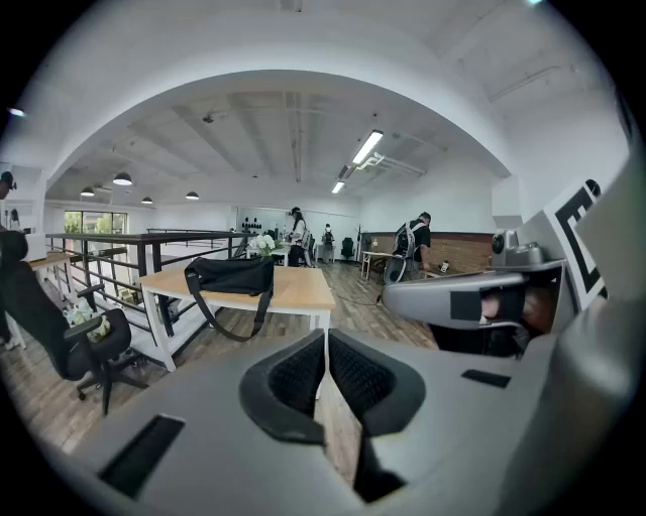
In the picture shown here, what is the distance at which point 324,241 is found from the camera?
5.62m

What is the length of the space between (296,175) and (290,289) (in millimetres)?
5390

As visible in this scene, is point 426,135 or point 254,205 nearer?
point 426,135

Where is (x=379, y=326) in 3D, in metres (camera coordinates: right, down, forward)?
(0.720, 0.913, 1.832)

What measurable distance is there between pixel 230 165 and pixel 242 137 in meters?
1.84

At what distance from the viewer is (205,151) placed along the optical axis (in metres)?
3.38

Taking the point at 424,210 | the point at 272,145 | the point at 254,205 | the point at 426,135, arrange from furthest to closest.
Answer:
the point at 254,205
the point at 272,145
the point at 424,210
the point at 426,135

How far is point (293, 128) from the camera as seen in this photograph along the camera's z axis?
103.18 inches

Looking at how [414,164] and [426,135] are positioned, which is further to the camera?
[414,164]

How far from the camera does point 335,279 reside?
12.751 ft

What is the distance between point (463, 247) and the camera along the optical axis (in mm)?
2034

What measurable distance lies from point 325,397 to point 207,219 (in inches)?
274.76

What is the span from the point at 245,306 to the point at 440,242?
330.4 cm

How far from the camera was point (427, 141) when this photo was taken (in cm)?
205.9

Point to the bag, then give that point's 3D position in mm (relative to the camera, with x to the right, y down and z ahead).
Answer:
[230,274], at (-456, 88, 674)

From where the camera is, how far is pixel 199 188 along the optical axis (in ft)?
16.04

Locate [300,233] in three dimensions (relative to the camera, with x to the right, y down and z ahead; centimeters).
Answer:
(-46.3, -45.8, 293.3)

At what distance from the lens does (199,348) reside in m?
1.00
